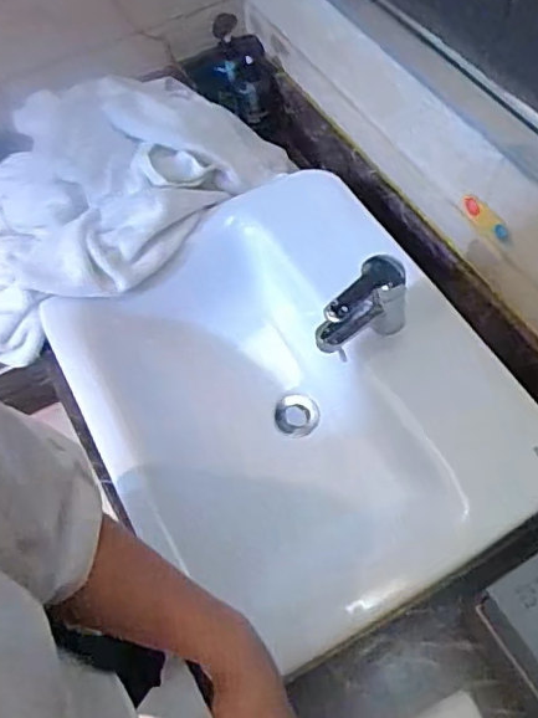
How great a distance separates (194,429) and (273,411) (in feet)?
0.349

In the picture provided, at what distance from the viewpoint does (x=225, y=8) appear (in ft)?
3.255

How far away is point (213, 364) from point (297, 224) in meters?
0.220

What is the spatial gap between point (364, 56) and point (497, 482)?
1.730 feet

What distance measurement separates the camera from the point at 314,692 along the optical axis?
72.3 centimetres

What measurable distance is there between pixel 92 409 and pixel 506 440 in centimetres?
48.0

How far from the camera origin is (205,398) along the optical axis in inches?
34.75

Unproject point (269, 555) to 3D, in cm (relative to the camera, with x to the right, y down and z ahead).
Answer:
(0.0, 20.8, 73.7)

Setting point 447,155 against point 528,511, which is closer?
point 528,511

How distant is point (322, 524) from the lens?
77.4cm

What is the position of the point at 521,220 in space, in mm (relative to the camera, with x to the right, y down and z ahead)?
(272, -150, 740)

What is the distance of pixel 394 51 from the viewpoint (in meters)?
0.767

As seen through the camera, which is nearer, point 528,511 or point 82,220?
point 528,511

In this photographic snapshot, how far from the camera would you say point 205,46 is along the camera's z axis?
3.290 feet

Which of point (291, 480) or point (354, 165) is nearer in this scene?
point (291, 480)

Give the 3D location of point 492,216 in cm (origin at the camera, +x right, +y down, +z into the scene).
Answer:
(25.3, -16.1, 77.6)

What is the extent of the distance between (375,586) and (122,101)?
677 millimetres

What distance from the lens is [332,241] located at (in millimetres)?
920

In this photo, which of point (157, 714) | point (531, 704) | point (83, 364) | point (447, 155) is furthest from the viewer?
point (157, 714)

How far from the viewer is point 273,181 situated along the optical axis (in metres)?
0.922

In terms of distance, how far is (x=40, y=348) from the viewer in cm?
90.0

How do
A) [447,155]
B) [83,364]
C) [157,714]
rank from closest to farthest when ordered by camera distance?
[447,155]
[83,364]
[157,714]

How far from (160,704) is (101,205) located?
37.52 inches
